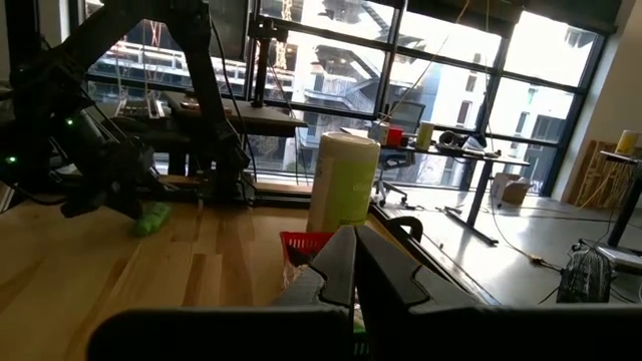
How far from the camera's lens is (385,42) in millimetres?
3513

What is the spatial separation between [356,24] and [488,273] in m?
2.687

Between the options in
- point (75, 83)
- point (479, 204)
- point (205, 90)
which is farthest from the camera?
point (479, 204)

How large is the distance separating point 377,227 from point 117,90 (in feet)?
10.627

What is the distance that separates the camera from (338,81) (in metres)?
3.496

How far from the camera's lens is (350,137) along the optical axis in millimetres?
554

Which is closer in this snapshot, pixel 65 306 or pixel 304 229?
pixel 65 306

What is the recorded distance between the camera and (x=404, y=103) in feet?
11.917

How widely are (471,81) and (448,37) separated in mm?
616

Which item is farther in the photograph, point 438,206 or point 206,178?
point 438,206

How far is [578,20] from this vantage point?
4000 millimetres

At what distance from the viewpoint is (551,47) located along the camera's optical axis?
13.242 feet

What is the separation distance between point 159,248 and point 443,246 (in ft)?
8.721

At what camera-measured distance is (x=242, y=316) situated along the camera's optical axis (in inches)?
1.36

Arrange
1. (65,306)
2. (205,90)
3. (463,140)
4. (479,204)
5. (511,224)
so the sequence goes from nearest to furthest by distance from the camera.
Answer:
(65,306) → (205,90) → (463,140) → (479,204) → (511,224)

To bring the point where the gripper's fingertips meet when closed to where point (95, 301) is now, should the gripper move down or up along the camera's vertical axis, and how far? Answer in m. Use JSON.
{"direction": "down", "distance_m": 0.126}

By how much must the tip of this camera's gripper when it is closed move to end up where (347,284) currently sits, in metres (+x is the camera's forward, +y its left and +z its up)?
(-0.043, 0.007, -0.002)

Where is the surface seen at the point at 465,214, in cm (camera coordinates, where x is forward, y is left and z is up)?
(362.9, -154.5, -37.2)

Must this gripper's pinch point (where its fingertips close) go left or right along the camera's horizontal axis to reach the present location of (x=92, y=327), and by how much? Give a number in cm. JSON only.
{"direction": "left", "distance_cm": 26.4}

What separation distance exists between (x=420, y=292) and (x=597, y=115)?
5.513 metres

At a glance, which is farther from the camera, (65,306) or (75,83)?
(75,83)

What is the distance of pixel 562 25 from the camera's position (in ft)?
13.117

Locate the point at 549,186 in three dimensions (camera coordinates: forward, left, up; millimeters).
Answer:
(4657, -3195, -75)

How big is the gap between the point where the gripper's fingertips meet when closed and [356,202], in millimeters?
447

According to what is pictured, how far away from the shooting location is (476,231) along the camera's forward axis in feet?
10.540

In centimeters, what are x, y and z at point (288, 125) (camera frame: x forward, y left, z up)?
(126.0, 15.2, 21.3)

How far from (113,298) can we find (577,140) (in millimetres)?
5441
